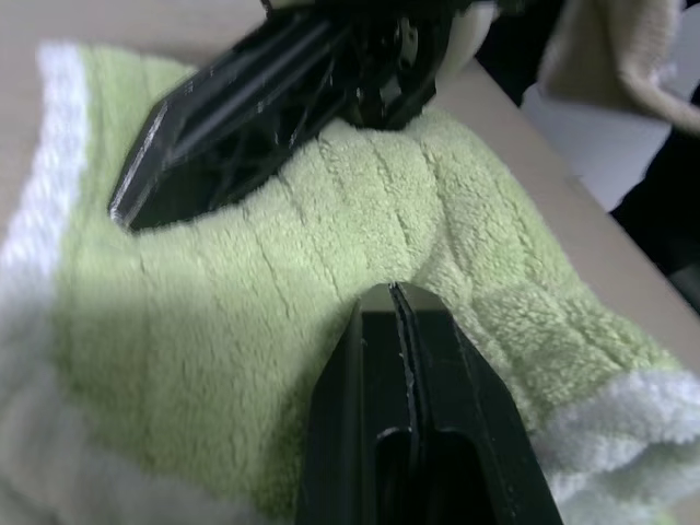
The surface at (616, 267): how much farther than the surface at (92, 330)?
0.054 m
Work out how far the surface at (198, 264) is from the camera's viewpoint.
0.090 m
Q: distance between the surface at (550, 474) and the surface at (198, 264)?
0.076 m
